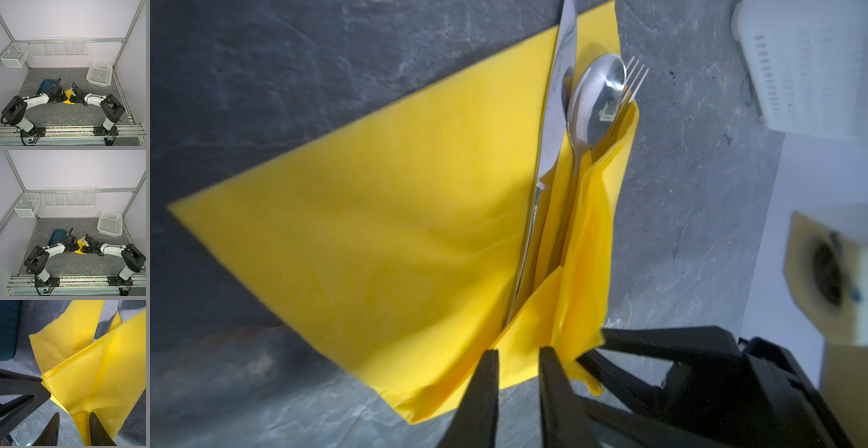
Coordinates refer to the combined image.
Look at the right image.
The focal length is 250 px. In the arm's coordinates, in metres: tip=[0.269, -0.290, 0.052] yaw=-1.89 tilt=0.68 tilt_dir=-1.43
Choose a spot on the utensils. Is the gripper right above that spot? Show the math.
Utensils: at (598, 101)
Where the gripper would land: (469, 322)
Gap right in the picture: about 0.067 m
Gap up in the picture: about 0.100 m
Picture right, in the arm's axes = (cos(yaw), sin(yaw)) = (cos(-1.89), sin(-1.89)) = (-0.314, -0.949)
Picture up, in the arm's axes = (-sin(yaw), cos(yaw)) = (0.949, -0.314)
Move = gap right * picture right + gap up * picture up = 0.067 * (-0.314, -0.949) + 0.100 * (0.949, -0.314) = (0.074, -0.095) m
Target = tip + move = (0.269, -0.290) + (0.074, -0.095) = (0.343, -0.385) m
Distance to move = sqrt(0.074^2 + (-0.095)^2) = 0.120 m
Lined up (within 0.02 m)? 0.120 >= 0.02, so no
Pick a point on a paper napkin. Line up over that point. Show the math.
Paper napkin: at (384, 214)
Where the gripper would land: (469, 322)
Gap right in the picture: about -0.032 m
Gap up in the picture: about 0.053 m
Picture right, in the arm's axes = (cos(yaw), sin(yaw)) = (cos(-1.89), sin(-1.89)) = (-0.314, -0.949)
Picture up, in the arm's axes = (-sin(yaw), cos(yaw)) = (0.949, -0.314)
Move = gap right * picture right + gap up * picture up = -0.032 * (-0.314, -0.949) + 0.053 * (0.949, -0.314) = (0.060, 0.014) m
Target = tip + move = (0.269, -0.290) + (0.060, 0.014) = (0.329, -0.276) m
Distance to move = sqrt(0.060^2 + 0.014^2) = 0.062 m
Lined up to begin with (within 0.02 m)? 0.062 >= 0.02, so no
